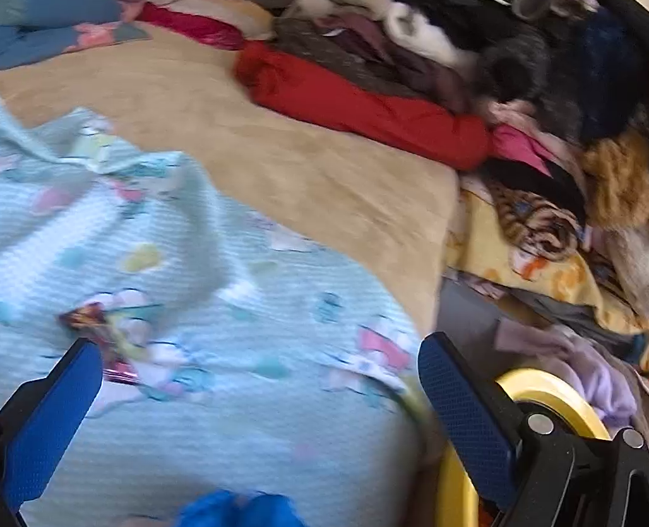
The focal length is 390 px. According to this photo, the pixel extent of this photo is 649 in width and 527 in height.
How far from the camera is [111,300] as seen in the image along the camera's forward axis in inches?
9.42

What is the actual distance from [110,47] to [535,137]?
961 mm

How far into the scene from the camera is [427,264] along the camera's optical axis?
0.463m

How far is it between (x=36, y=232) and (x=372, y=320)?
266 mm

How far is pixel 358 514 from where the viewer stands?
0.664 feet

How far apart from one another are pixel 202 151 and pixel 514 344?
701 mm

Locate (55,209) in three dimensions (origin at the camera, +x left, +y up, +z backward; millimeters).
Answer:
(207, 40, -247)

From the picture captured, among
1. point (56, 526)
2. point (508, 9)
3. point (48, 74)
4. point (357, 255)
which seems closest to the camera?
point (56, 526)

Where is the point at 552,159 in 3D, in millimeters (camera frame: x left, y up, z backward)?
(-508, 209, -722)

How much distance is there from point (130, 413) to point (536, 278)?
809mm

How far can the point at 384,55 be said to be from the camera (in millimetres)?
754

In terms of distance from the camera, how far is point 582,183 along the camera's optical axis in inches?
27.80

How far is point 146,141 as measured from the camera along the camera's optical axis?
0.430 m

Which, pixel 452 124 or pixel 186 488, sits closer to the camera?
pixel 186 488

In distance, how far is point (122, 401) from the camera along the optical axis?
193 mm

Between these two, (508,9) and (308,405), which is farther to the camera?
(508,9)

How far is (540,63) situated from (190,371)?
2.725ft

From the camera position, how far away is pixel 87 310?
0.225m

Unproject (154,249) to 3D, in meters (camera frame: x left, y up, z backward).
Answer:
(0.132, 0.010, -0.283)

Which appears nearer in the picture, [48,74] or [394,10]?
[48,74]

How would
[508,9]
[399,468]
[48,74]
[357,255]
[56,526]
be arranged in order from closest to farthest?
[56,526] → [399,468] → [357,255] → [48,74] → [508,9]

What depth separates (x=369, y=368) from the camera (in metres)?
0.264

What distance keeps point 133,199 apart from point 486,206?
27.66 inches
